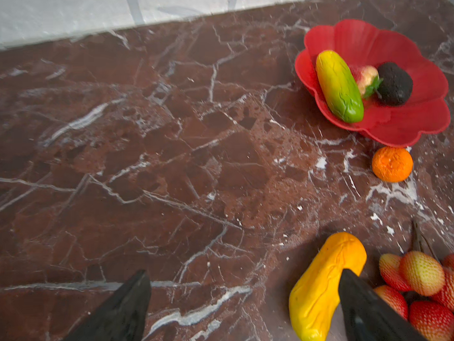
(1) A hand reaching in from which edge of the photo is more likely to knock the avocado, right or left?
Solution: right
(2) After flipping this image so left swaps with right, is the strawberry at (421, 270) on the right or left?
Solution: left
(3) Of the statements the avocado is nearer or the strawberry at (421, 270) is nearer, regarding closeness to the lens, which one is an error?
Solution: the avocado is nearer
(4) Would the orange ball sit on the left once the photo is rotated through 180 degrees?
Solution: yes
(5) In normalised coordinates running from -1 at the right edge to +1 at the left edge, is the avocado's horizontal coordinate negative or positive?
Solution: negative
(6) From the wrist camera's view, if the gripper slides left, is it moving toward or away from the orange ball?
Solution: away from
